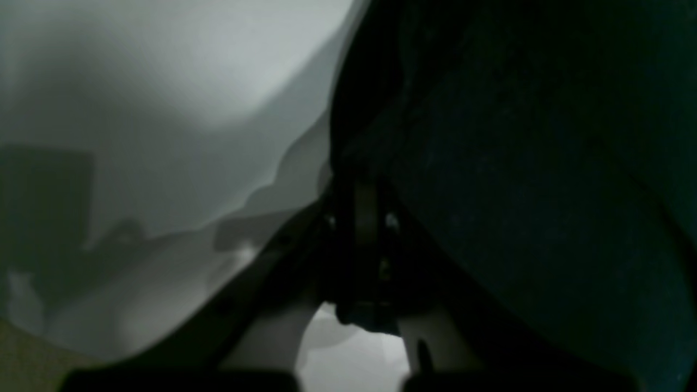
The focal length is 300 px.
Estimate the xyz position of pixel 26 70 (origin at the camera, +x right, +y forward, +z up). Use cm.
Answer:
(-10.2, 9.0, 4.0)

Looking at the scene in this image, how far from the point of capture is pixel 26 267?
0.316 feet

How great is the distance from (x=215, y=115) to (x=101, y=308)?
3.14 inches

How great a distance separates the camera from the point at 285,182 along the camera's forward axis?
4.59 inches

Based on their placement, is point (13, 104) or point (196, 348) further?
point (13, 104)

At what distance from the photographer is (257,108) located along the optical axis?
111mm

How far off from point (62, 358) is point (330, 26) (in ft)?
0.508

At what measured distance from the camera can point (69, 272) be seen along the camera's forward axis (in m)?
0.100

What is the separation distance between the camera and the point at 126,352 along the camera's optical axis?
0.352 ft

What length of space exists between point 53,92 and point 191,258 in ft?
0.226

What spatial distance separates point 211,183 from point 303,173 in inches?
1.34

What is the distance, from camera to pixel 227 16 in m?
0.104

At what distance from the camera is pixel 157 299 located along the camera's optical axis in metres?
0.109

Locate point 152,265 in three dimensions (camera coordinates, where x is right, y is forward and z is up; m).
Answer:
(-0.073, 0.107, -0.024)

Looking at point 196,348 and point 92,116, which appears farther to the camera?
point 92,116

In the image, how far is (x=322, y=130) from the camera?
115mm

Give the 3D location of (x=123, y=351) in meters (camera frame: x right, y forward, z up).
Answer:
(-0.084, 0.107, -0.056)

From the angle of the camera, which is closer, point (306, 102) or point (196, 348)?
point (196, 348)

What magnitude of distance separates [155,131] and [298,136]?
1.94 inches

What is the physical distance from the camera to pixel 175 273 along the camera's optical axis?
0.109 meters

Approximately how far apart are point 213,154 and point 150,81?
0.100ft
